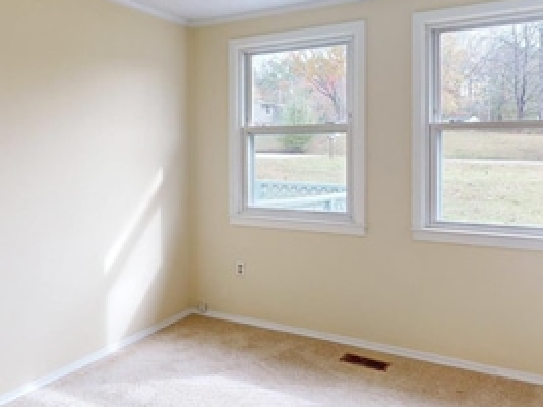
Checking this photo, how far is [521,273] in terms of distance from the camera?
10.7 ft

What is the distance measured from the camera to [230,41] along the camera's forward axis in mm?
3926

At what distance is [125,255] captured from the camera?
3572 millimetres

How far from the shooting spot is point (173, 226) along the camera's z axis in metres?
4.06

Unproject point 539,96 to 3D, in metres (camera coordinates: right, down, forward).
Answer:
(1.52, -0.63, 3.18)

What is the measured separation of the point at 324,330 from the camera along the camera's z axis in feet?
12.5

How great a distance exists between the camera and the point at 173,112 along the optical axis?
13.0 ft

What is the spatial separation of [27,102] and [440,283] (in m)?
2.69

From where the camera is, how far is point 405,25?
3.36 metres

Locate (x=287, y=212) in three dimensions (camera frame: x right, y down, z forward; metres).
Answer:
(0.09, 0.06, 3.96)

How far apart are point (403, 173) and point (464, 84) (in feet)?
2.17

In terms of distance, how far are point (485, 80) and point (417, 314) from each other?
1509 mm

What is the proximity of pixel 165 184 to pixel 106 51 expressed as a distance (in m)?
1.12

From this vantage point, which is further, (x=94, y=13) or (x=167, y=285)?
(x=167, y=285)

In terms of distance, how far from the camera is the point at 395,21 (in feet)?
11.1

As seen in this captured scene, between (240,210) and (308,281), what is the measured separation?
738 millimetres

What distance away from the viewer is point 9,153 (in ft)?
8.71

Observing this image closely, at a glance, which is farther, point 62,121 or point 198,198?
point 198,198

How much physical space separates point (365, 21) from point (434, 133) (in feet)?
2.82

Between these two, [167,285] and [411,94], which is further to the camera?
[167,285]

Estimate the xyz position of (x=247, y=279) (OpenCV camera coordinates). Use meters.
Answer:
(-0.21, 0.57, 4.08)
